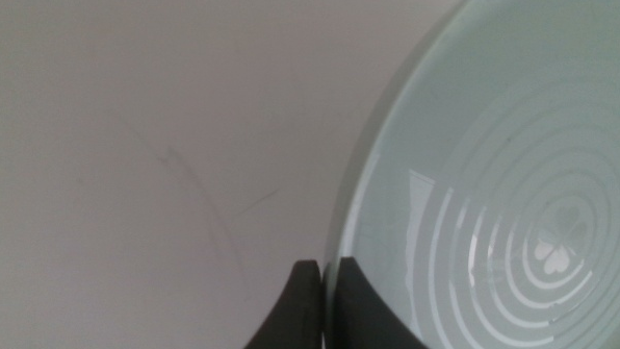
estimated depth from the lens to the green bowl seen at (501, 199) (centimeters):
13.0
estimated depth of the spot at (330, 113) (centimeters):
21.3
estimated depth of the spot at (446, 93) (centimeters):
11.8
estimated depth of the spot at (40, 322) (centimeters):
18.5
